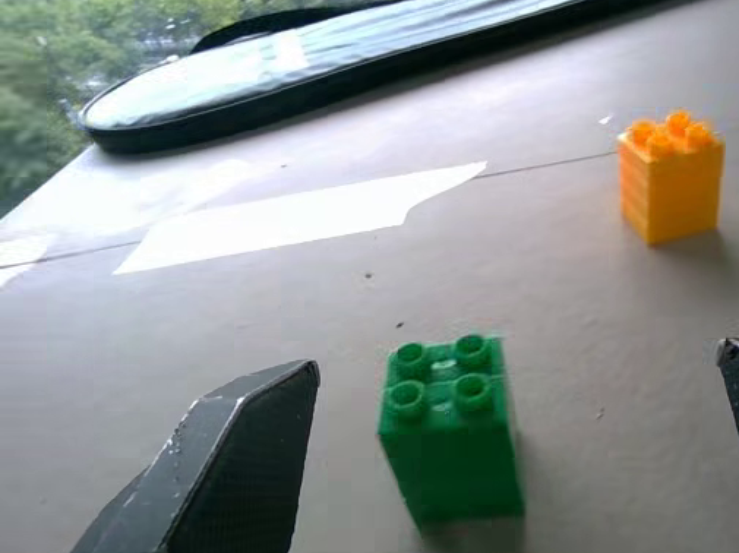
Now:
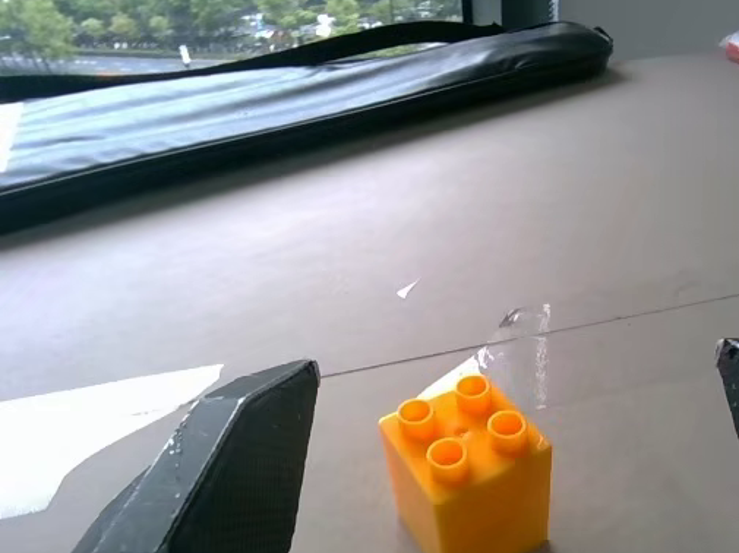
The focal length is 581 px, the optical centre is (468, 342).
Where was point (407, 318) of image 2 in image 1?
[609, 131]
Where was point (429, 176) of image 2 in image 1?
[611, 55]
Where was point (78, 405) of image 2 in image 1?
[398, 185]
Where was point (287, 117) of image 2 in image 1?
[496, 17]
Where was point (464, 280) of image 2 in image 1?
[649, 109]
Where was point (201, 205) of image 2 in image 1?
[434, 88]
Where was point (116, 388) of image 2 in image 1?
[418, 176]
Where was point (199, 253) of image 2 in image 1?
[445, 113]
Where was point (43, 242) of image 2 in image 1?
[329, 117]
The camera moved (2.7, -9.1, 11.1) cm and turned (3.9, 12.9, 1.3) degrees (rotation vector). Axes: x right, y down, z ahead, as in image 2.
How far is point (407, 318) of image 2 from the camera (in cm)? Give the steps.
Same point in image 1: (609, 131)
Lens distortion: small
Corrected for the turn = (609, 131) rotated by (-3.9, -12.9, -1.3) degrees = (470, 178)
Parallax in y = 178 - 318 = -140 px
Pixels from centre = 178 - 342 = -164 px
Depth = (focal length * move down - pixels from centre * move ahead) / parallax = (581 * (-9.1) - (-164) * 11.1) / (-140) = (-5287.1 - (-1820.4)) / (-140) = -3466.7 / (-140) = 24.8 cm
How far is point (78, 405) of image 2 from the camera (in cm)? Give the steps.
Same point in image 1: (398, 185)
Lens distortion: small
Corrected for the turn = (398, 185) rotated by (-3.9, -12.9, -1.3) degrees = (258, 223)
Parallax in y = 223 - 405 = -182 px
Pixels from centre = 223 - 342 = -119 px
Depth = (focal length * move down - pixels from centre * move ahead) / parallax = (581 * (-9.1) - (-119) * 11.1) / (-182) = (-5287.1 - (-1320.9)) / (-182) = -3966.2 / (-182) = 21.8 cm
